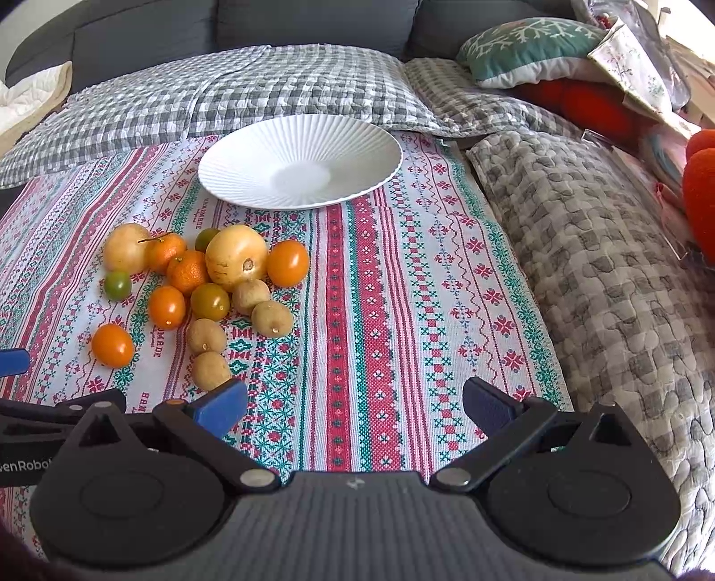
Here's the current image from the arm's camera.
Say the depth of the point at <86, 233>. Answer: around 28.3 centimeters
how far away is the checked quilt at <603, 277> from the camera in this shot Answer: around 21.4 centimeters
distance the plate at <250, 148> and the tablecloth at <380, 313> Answer: around 26.1 centimeters
Guess how far the tablecloth at <380, 313> is from the lens. Answer: around 23.8 centimeters
